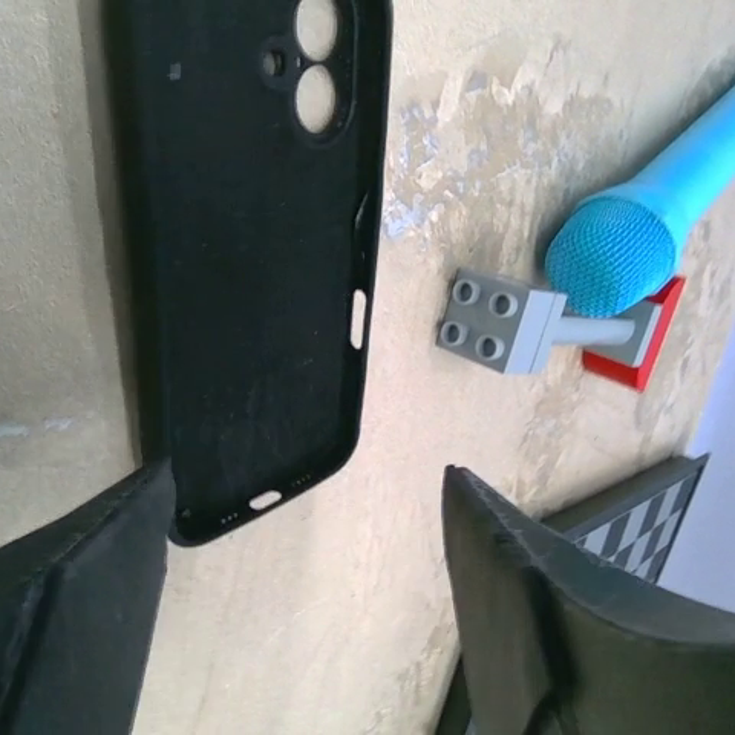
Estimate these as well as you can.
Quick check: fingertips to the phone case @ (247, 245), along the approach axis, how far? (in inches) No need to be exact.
2in
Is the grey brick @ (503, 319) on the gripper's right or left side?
Right
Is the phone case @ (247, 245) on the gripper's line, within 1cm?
No
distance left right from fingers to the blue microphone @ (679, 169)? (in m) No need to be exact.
Right: 0.16m
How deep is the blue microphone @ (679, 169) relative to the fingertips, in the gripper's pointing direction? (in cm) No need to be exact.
18cm
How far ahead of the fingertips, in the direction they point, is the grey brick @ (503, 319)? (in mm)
89mm
